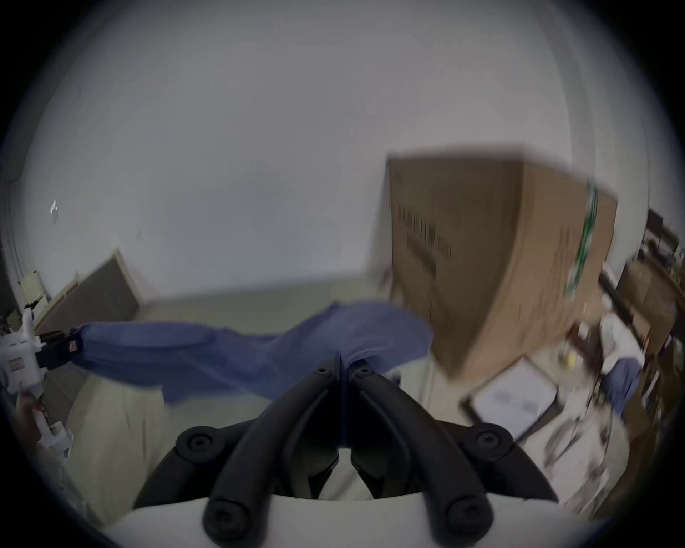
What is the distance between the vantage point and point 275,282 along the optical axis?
893mm

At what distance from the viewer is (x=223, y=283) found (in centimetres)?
88.0

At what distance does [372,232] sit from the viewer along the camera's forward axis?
0.82m

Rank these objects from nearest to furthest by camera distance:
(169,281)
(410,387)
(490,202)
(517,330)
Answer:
(490,202) < (517,330) < (410,387) < (169,281)

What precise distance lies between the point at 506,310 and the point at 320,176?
0.70m

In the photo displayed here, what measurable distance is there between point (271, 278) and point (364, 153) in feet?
2.15

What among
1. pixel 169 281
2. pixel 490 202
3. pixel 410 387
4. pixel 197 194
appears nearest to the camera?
pixel 490 202

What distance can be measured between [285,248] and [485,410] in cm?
85.3

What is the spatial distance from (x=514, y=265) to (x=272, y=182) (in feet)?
2.51

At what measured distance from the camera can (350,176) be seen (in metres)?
0.70

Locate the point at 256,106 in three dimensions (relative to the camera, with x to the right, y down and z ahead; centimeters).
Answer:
(-31.4, -61.3, 52.9)

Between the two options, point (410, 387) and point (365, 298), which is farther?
point (365, 298)

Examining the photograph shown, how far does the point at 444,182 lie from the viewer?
1.120ft

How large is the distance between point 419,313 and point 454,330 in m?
0.21

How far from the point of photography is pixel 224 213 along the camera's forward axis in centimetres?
72.2

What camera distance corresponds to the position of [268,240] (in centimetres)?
79.9

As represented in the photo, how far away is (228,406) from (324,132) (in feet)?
2.92

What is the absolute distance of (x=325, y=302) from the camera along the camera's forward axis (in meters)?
0.72

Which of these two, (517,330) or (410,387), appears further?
(410,387)

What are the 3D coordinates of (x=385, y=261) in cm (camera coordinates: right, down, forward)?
(19.0, -5.7, 88.6)

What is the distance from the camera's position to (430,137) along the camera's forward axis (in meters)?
0.63

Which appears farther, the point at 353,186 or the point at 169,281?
the point at 169,281

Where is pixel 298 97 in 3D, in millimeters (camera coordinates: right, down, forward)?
(-155, -630, 533)
